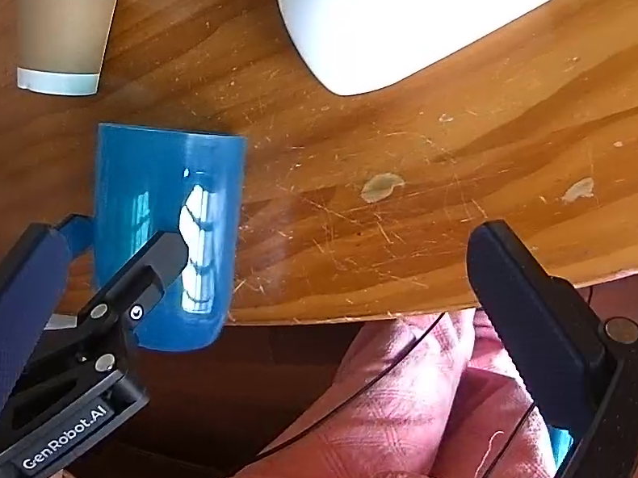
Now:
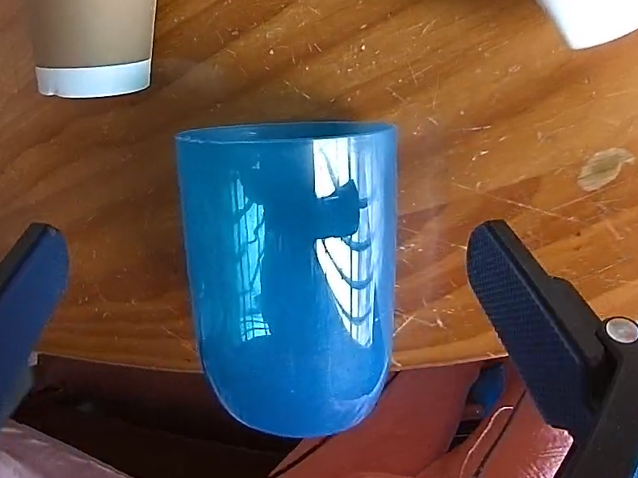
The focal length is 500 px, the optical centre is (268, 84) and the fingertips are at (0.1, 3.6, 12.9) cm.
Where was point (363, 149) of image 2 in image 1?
[219, 154]
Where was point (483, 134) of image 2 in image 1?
[299, 152]
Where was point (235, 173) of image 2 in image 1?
[136, 160]
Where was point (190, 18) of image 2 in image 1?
[130, 48]
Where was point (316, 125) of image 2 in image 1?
[193, 132]
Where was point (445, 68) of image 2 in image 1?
[281, 103]
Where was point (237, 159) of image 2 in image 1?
[138, 149]
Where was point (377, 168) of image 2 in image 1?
[226, 169]
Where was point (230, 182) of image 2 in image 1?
[132, 167]
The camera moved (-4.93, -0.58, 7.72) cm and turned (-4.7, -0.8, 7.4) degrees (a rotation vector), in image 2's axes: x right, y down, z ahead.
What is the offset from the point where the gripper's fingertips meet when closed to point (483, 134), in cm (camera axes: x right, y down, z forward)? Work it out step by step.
Match in image 1: (299, 152)
Lens distortion: too large to triangulate
Estimated depth ≈ 15.0 cm
Right of the camera ≈ 6.9 cm
Down from the camera ≈ 1.6 cm
From the fingertips = (right, down, depth) - fingertips = (6.9, 1.6, 15.0) - (0.1, 3.6, 12.9) = (6.8, -2.0, 2.1) cm
Between the fingers? no
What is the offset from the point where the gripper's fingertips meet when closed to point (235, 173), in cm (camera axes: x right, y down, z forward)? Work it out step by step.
Match in image 1: (136, 160)
Lens distortion: too large to triangulate
Estimated depth ≈ 12.9 cm
Right of the camera = (x - centre x) × depth / focal length = (235 - 268) × 12.9 / 500 = -0.9 cm
Down from the camera = (y - centre y) × depth / focal length = (173 - 84) × 12.9 / 500 = 2.3 cm
From the fingertips = (right, down, depth) - fingertips = (-0.9, 2.3, 12.9) - (0.1, 3.6, 12.9) = (-1.0, -1.3, 0.0) cm
Between the fingers? maybe
